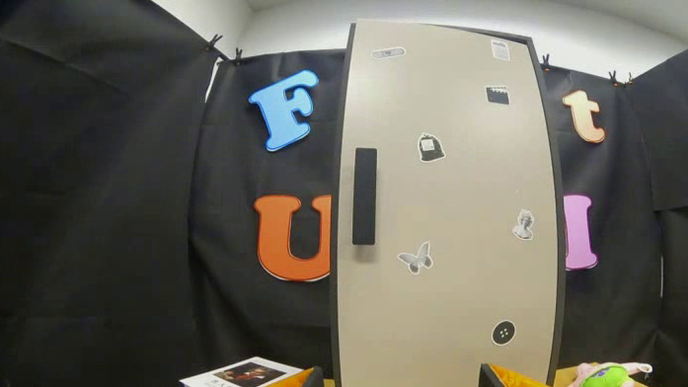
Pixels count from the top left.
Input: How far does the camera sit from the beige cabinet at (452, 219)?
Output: Looks like 44.2 cm.
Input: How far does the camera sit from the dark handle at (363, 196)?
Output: Looks like 45.3 cm.
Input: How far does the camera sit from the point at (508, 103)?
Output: Looks like 48.9 cm.
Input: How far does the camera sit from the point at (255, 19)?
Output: Looks like 174.2 cm.
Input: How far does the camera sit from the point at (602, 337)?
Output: Looks like 69.5 cm.
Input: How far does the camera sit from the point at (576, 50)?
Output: Looks like 106.0 cm.
